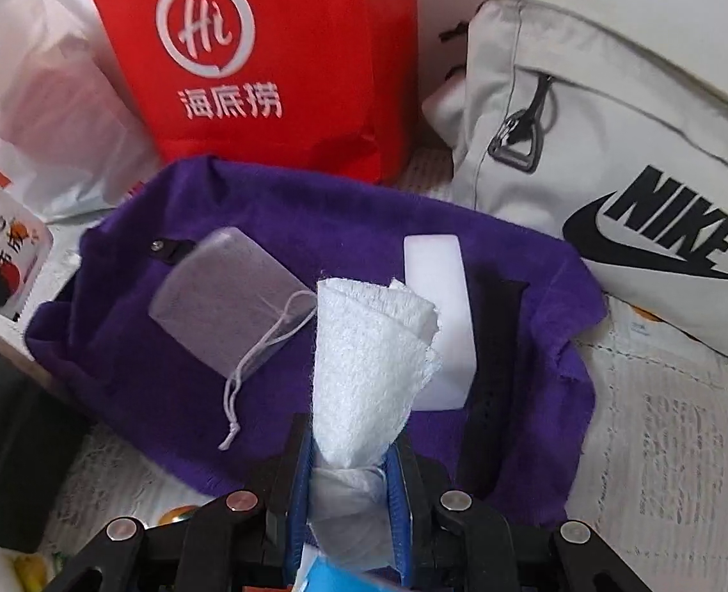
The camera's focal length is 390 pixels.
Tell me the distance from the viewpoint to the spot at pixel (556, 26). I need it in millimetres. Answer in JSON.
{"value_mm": 174}
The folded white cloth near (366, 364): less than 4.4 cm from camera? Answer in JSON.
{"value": false}
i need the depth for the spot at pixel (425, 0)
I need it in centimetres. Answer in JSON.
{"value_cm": 26.6}
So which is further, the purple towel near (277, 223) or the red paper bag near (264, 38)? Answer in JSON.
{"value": "purple towel"}
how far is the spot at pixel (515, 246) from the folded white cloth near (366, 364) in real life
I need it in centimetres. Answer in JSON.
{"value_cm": 17.5}
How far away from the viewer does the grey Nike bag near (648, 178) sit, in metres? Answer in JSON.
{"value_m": 0.176}
